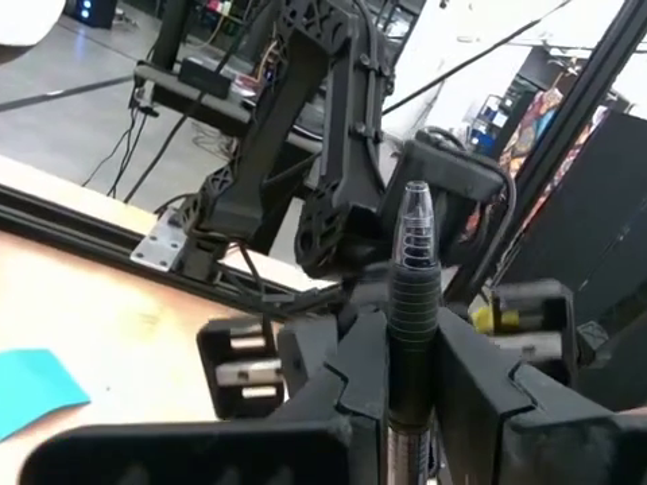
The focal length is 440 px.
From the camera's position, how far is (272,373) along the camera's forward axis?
23.0 cm

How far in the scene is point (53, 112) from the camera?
317.1cm

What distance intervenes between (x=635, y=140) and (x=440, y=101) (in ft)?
7.880

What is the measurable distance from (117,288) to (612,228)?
317.1 cm

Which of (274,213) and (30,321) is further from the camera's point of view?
(274,213)

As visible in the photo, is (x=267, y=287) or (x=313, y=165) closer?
(x=267, y=287)

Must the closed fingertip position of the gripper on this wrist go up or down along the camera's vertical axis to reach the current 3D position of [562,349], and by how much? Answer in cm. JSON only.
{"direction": "down", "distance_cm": 3.0}

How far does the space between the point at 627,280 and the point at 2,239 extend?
10.146ft

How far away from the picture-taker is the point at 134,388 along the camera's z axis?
0.453 meters

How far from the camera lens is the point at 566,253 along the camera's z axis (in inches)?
122.26

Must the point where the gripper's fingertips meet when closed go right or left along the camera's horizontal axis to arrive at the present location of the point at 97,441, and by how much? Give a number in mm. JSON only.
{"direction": "left", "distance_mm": 38}

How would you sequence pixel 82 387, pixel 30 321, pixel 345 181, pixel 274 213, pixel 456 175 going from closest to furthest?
pixel 456 175, pixel 345 181, pixel 82 387, pixel 30 321, pixel 274 213

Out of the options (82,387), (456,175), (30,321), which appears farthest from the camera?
(30,321)

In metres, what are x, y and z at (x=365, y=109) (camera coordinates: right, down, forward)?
(0.037, -0.114, 0.375)

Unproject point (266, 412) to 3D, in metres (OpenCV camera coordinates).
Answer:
(-0.032, 0.097, 0.249)

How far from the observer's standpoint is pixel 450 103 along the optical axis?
484.9cm

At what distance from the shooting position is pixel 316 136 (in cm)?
113.7

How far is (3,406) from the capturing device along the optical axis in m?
0.382

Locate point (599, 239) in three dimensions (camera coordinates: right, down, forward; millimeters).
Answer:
(1928, -24, 2877)

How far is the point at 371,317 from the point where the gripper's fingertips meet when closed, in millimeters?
13

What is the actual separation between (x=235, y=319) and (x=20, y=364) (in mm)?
294

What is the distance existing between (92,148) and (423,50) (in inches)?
144.48

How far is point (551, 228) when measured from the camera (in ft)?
10.960

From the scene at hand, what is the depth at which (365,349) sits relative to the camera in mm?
80

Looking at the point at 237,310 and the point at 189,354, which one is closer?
the point at 189,354

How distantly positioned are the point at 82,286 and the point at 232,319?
0.399 m

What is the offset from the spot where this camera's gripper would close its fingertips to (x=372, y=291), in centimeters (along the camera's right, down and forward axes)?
(0.9, 0.8, 14.4)
